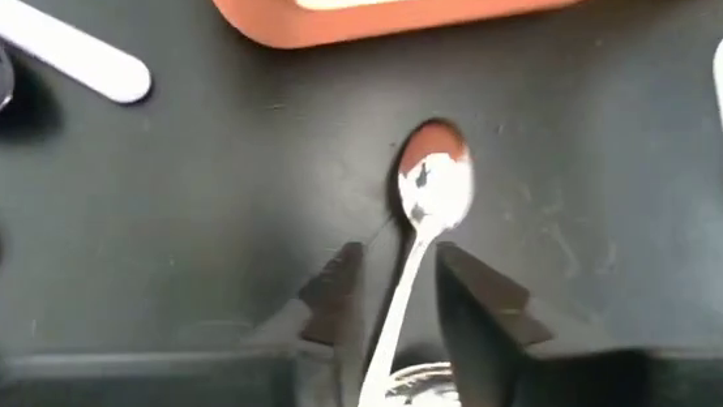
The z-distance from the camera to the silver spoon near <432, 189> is 173 millimetres.
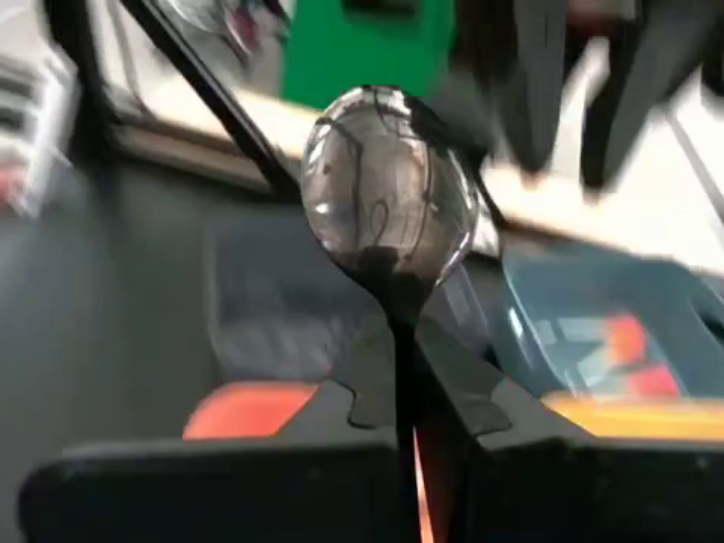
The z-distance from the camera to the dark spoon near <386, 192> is 96 millimetres.
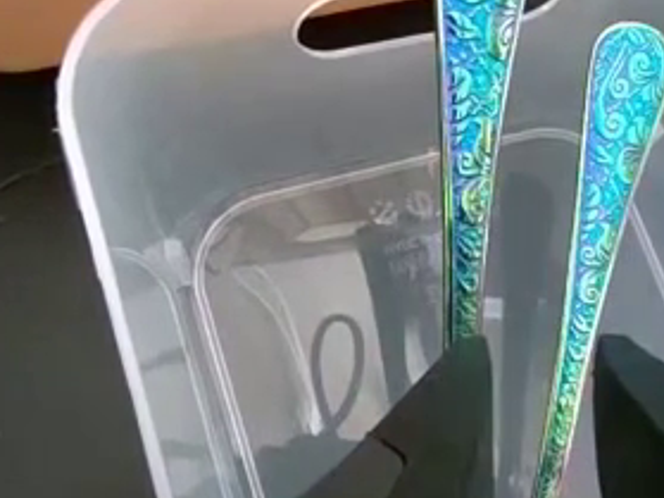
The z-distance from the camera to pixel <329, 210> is 201 millimetres.
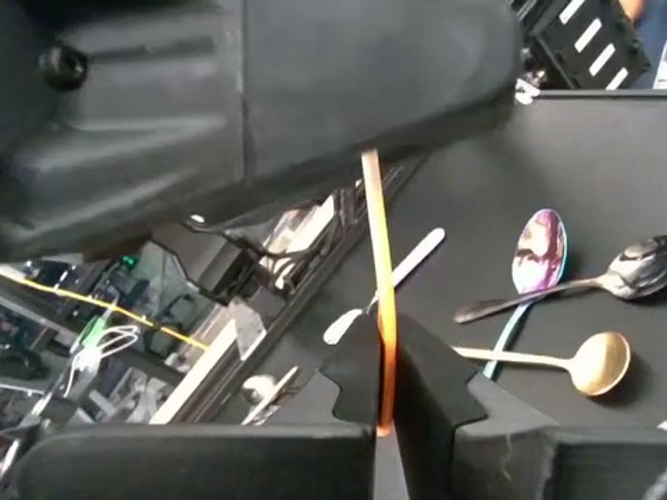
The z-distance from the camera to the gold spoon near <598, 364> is 258 millimetres.
